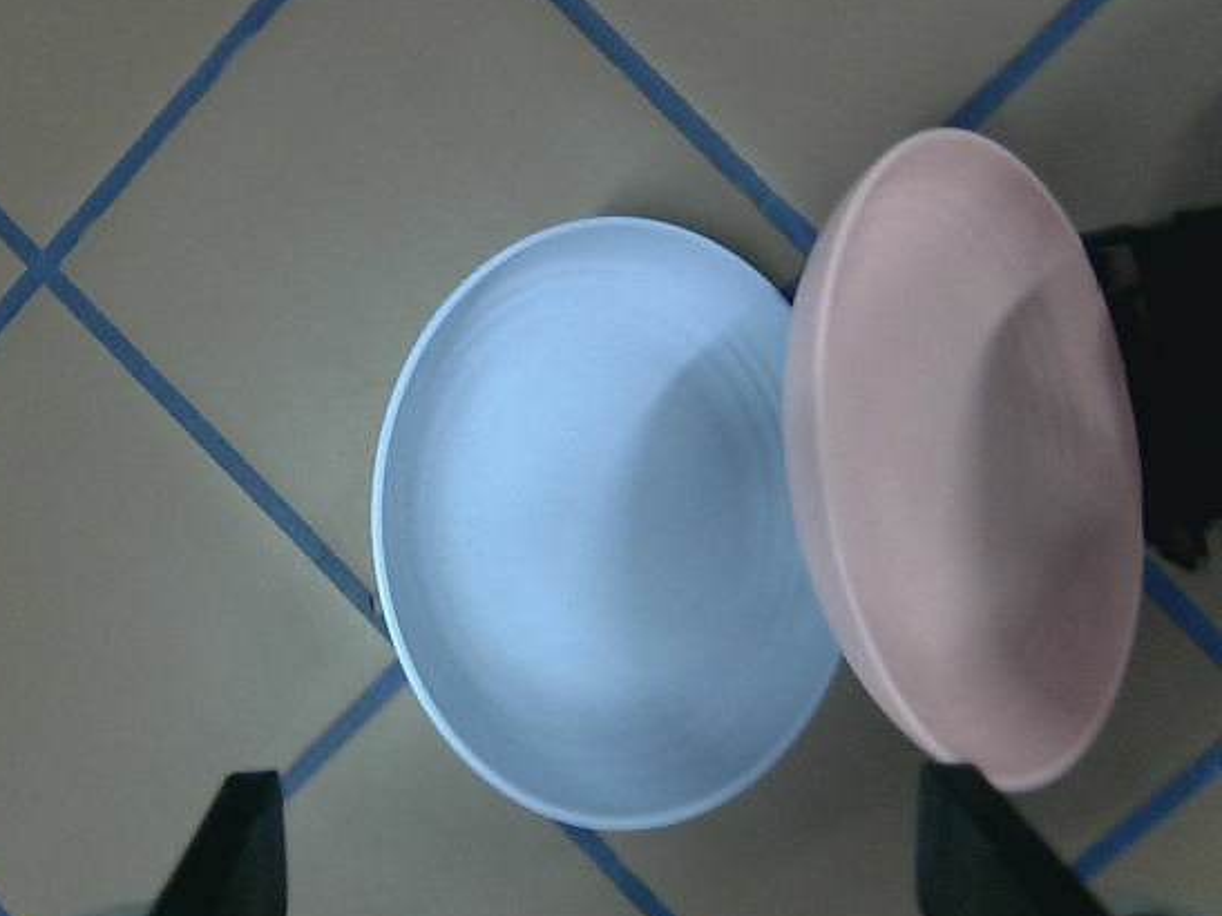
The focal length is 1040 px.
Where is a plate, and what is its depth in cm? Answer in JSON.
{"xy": [613, 642], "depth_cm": 39.4}
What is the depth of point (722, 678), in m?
0.383
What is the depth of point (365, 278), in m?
0.431
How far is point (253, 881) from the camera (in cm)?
13.1
